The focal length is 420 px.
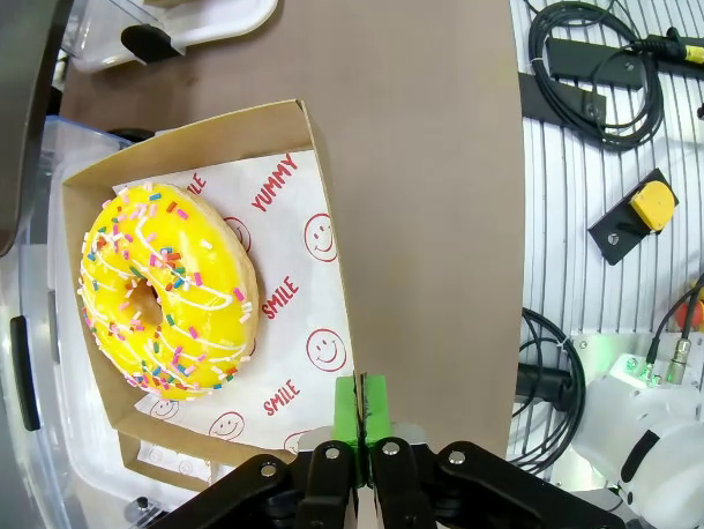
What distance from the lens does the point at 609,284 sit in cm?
49.1

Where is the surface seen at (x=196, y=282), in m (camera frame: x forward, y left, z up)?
(0.172, 0.067, -0.008)

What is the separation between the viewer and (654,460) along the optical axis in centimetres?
30.2

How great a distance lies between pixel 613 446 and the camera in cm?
38.1

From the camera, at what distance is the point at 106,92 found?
1.472 feet

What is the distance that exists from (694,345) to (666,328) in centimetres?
6.7

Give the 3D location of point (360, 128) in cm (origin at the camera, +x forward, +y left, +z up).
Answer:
(39.7, -0.9, 13.4)

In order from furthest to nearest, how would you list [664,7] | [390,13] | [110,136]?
1. [664,7]
2. [390,13]
3. [110,136]

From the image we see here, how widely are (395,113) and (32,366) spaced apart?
1.301 feet

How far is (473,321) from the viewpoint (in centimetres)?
38.5

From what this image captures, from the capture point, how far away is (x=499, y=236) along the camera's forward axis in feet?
1.246

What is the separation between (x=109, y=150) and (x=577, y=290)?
0.582 meters

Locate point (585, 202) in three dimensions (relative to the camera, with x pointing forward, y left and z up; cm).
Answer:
(49.9, -31.5, 8.5)

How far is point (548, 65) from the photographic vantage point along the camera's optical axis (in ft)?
1.588

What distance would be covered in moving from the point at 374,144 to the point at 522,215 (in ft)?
0.518

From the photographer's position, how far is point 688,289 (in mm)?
467

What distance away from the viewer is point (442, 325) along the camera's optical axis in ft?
1.277

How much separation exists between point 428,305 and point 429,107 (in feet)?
0.632

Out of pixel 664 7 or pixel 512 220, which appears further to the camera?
pixel 664 7

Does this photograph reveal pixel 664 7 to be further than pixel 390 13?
Yes

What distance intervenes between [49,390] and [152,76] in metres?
0.423

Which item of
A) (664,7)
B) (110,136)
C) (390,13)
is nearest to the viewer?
(110,136)
